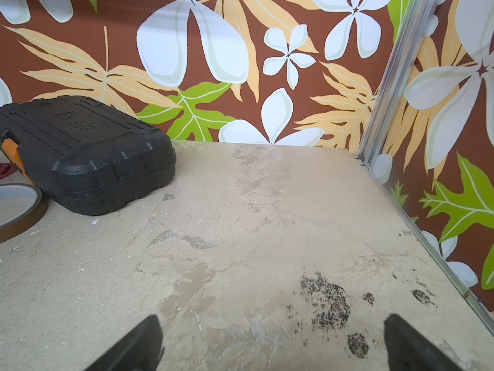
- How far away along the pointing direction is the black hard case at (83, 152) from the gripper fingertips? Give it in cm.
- ~18.2 cm
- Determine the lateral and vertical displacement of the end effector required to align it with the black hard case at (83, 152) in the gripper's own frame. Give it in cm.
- left by 21.1 cm, up by 1.9 cm
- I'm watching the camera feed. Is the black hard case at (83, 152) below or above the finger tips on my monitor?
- above
